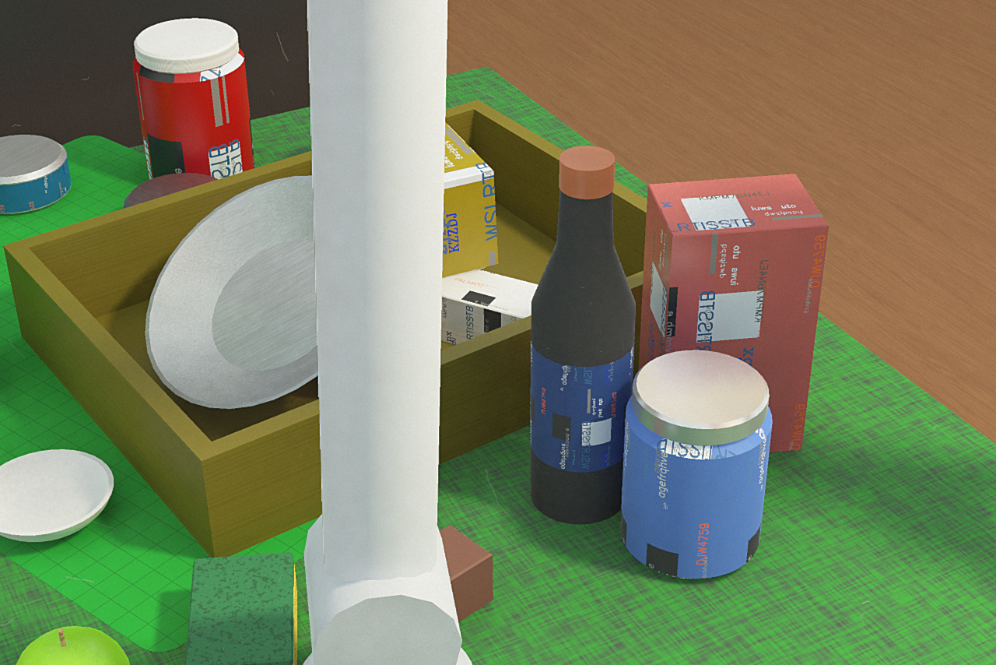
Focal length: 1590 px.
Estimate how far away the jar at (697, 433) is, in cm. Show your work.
Real size ≈ 13.0 cm
Edge pixels: (691, 579), (701, 351)
Size in pixels = √((701 - 691)² + (579 - 351)²) = 228 px
Depth = focal length · real size / size in pixels = 1590 · 13.0 / 228 = 90.7 cm
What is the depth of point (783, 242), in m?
0.933
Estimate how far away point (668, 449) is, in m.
0.869
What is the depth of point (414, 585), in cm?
73.7
